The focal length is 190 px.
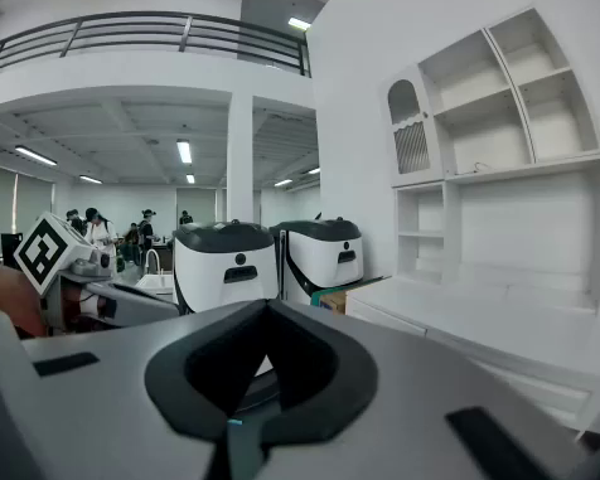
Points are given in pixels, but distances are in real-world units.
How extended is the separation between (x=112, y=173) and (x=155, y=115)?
3.597 meters

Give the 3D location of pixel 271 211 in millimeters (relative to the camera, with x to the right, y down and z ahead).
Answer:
(-1039, -1063, 6947)

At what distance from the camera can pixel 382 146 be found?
1.275m

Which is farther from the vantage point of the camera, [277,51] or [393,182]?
[277,51]

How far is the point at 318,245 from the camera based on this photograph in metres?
1.177

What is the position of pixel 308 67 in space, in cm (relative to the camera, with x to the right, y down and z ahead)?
(18.8, -234.3, 201.3)

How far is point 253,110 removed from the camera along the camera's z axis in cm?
202.5

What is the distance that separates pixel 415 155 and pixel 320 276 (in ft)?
2.775

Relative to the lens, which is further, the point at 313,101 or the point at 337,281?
the point at 313,101

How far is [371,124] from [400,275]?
1.132 m

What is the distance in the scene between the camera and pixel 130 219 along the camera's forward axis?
15.009 ft

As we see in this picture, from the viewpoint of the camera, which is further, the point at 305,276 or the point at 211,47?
the point at 211,47

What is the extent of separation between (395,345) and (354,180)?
5.470 ft

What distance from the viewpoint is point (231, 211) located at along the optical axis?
62.39 inches

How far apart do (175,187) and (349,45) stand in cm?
594.2

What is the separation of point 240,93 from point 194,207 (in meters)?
4.863

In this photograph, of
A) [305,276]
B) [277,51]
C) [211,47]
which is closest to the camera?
[305,276]

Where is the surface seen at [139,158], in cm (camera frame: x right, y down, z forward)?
(-348.8, -170.1, 305.4)

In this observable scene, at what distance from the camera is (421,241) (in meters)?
1.126

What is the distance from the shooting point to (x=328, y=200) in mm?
1932

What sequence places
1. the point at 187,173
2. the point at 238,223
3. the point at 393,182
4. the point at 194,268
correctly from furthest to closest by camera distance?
1. the point at 187,173
2. the point at 393,182
3. the point at 238,223
4. the point at 194,268

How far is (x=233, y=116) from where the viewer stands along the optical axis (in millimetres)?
1499

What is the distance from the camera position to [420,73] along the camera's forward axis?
2.276ft
